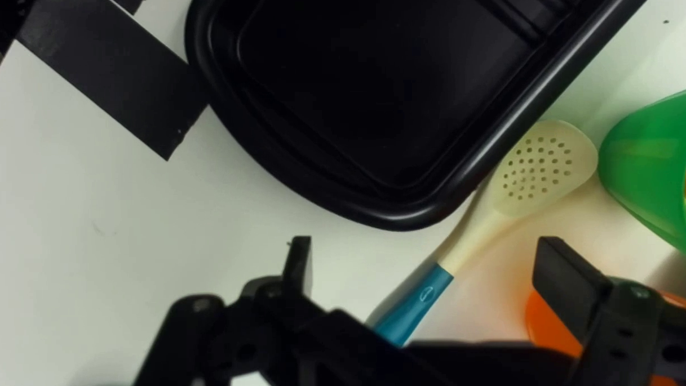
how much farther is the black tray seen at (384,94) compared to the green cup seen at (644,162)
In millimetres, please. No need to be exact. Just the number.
50
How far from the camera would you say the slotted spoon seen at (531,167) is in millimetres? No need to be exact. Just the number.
210
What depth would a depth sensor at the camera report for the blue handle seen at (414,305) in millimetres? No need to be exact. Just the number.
225
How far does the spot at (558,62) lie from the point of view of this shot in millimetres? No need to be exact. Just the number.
170
